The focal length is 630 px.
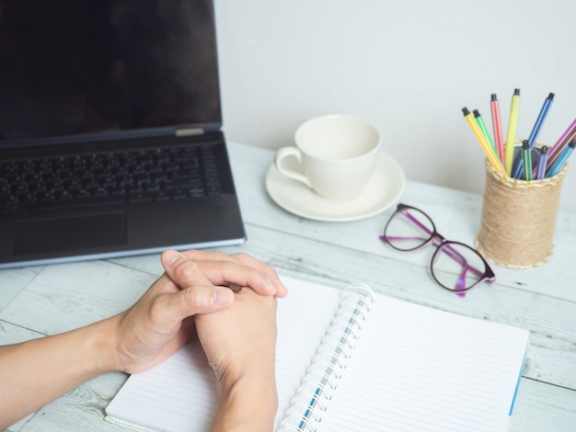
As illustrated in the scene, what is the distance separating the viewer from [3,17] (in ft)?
2.86

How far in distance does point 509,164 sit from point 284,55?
423 millimetres

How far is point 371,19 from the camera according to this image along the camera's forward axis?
932 millimetres

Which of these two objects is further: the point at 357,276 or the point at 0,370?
the point at 357,276

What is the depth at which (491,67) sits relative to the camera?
89cm

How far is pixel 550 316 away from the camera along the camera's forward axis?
76 cm

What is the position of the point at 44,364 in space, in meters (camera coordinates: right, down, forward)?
(-0.26, 0.16, 0.66)

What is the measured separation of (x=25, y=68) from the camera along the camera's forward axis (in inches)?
36.0

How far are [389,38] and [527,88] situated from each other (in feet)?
0.69

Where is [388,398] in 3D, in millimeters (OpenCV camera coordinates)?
(102, 185, 639)

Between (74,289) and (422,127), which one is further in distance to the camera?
(422,127)

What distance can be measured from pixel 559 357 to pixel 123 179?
632 millimetres

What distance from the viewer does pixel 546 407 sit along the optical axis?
2.14 ft

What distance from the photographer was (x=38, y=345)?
67 cm

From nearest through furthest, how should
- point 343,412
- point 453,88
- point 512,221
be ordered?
point 343,412
point 512,221
point 453,88

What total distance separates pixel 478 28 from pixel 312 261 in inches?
15.6

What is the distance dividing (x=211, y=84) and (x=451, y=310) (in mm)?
490

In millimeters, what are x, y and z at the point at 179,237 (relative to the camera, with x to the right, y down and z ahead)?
(-147, 29, 858)

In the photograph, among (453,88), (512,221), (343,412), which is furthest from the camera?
(453,88)

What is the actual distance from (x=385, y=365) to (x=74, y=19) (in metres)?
0.63

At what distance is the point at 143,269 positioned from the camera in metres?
0.85

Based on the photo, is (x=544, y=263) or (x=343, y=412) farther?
(x=544, y=263)

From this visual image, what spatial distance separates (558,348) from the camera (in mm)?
715
